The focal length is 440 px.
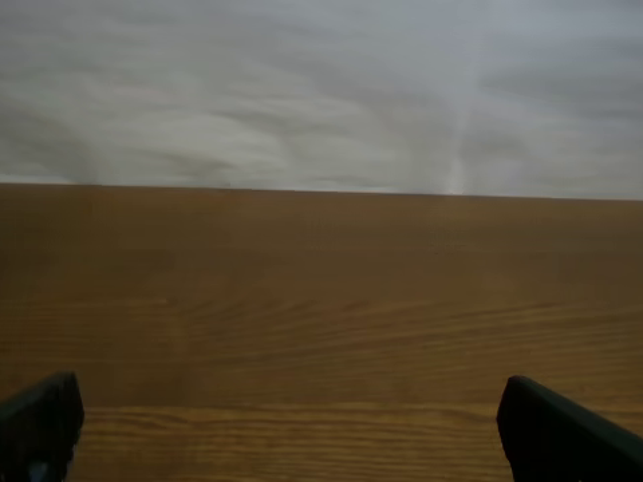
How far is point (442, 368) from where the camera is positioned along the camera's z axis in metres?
0.354

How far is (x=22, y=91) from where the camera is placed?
0.536 metres

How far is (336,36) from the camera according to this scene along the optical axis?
21.67 inches

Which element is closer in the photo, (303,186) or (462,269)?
(462,269)

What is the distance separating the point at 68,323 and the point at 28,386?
70mm

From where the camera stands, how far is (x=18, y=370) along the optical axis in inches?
12.07

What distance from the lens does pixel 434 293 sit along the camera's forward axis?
1.461ft

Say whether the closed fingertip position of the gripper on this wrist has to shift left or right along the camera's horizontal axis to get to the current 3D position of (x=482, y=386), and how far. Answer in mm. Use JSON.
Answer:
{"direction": "right", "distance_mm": 130}

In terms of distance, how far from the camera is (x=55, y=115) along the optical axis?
0.556 m

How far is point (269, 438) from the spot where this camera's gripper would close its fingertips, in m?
0.210

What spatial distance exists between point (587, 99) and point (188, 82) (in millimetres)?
544

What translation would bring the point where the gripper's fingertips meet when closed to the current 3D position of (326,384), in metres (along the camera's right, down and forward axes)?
(0.011, 0.072, 0.231)

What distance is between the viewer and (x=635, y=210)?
0.678 metres

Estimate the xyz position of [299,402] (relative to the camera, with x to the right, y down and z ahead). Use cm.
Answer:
(-1.6, 11.6, 31.1)

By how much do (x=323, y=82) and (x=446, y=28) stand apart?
6.55 inches

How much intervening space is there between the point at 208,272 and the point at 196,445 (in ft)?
0.653

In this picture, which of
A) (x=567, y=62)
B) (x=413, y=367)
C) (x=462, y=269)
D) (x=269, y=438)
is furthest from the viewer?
(x=567, y=62)

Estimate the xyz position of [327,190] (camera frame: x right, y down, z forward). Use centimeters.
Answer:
(0.8, -7.5, 65.5)

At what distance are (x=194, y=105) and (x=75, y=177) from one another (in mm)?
209

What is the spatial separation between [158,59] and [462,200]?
1.530 ft

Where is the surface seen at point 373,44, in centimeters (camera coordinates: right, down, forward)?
(6.5, -25.0, 56.1)

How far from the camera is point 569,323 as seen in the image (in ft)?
1.381

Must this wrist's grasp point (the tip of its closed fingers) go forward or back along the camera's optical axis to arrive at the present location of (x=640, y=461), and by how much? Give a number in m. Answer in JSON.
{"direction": "back", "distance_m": 0.031}

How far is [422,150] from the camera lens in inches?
25.13

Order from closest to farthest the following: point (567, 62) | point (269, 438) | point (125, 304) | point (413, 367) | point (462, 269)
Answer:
1. point (269, 438)
2. point (413, 367)
3. point (125, 304)
4. point (462, 269)
5. point (567, 62)

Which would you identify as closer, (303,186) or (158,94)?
(158,94)

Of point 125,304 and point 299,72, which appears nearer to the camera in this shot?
point 125,304
